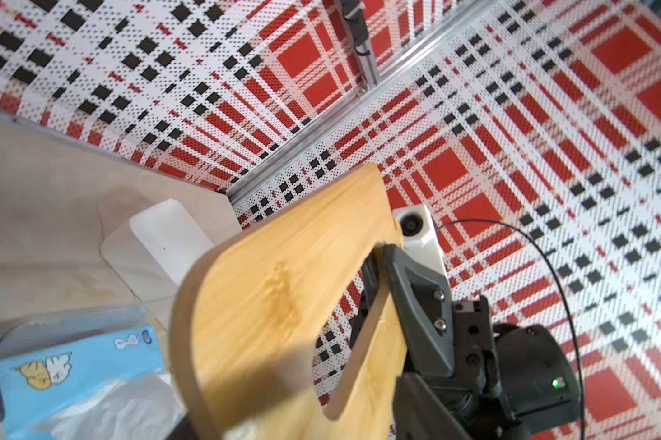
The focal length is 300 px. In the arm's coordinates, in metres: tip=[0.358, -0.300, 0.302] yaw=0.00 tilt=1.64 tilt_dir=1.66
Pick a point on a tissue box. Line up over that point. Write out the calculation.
Tissue box: pixel (51, 378)
Where the gripper would land: (314, 394)
Error right in the picture ≈ -0.037 m
Error up in the picture ≈ 0.108 m
Picture right, in the arm's axes = (cos(yaw), sin(yaw)) = (cos(0.00), sin(0.00)) = (1.000, 0.000)
Picture up, in the arm's axes = (-sin(yaw), cos(yaw)) = (0.000, 1.000)
Move = error right × picture right + error up × picture up = -0.037 × (1.000, 0.000) + 0.108 × (0.000, 1.000) = (-0.037, 0.108) m
Goal = tip + move = (0.358, -0.300) + (-0.037, 0.108) = (0.321, -0.192) m
Length of the move = √((-0.037)² + 0.108²) = 0.114 m
Lined up before moving (within 0.02 m)? 0.114 ≥ 0.02, so no
